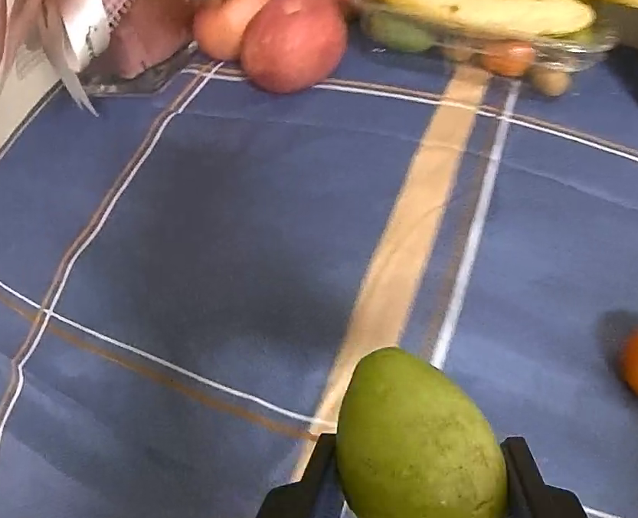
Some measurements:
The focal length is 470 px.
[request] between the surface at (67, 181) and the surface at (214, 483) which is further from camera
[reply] Of the surface at (67, 181) and the surface at (214, 483), the one sitting further away is the surface at (67, 181).
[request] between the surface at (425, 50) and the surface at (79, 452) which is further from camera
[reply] Of the surface at (425, 50) and the surface at (79, 452), the one sitting further away is the surface at (425, 50).
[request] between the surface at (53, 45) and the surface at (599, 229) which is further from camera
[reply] Of the surface at (53, 45) and the surface at (599, 229), the one sitting further away is the surface at (53, 45).
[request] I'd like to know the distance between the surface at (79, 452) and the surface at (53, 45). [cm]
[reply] The surface at (79, 452) and the surface at (53, 45) sit about 26.4 cm from each other.
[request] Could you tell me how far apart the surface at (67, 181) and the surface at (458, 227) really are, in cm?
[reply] The distance from the surface at (67, 181) to the surface at (458, 227) is 28.7 cm.
